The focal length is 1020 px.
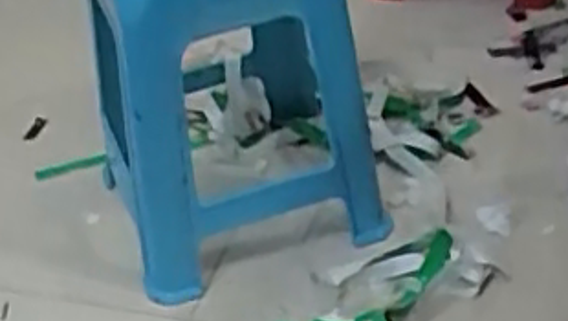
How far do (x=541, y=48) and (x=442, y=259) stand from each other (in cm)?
59.8

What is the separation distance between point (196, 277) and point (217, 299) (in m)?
0.077

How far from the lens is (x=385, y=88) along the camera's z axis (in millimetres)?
1682

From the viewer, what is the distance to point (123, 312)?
141.4 centimetres

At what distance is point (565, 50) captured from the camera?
184.1 cm

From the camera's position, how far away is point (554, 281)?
1389 millimetres

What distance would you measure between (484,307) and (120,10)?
621 millimetres

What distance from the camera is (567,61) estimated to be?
183.9cm

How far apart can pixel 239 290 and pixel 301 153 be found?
1.058ft

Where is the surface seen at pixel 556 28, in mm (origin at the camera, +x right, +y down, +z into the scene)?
(481, -232, 1842)

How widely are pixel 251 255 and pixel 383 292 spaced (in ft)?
0.671

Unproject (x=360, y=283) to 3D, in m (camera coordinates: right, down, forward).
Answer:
(0.104, 0.169, 1.400)

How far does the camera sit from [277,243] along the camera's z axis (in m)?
1.469

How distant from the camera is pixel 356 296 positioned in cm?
138.0

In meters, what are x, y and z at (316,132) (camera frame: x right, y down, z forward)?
(0.052, -0.044, 1.665)

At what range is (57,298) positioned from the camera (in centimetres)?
143.5

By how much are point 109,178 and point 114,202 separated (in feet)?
0.143

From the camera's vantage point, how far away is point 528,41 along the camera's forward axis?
185.8 centimetres
